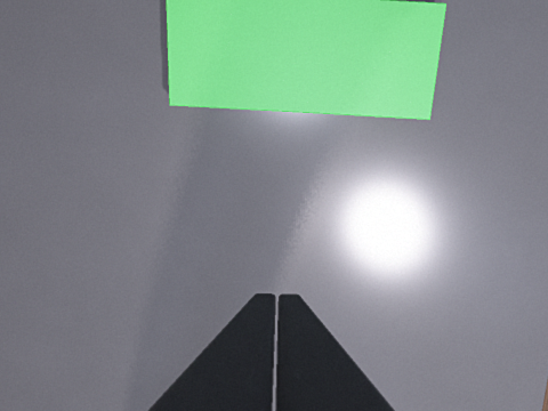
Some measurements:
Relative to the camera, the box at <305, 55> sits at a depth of 13.0 inches.
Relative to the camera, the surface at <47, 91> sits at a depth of 14.7 inches.
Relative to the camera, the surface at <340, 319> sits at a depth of 16.7 inches.
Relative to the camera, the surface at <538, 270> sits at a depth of 15.7 inches.
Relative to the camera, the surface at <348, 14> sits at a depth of 12.6 inches.
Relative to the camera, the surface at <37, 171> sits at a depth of 15.5 inches.
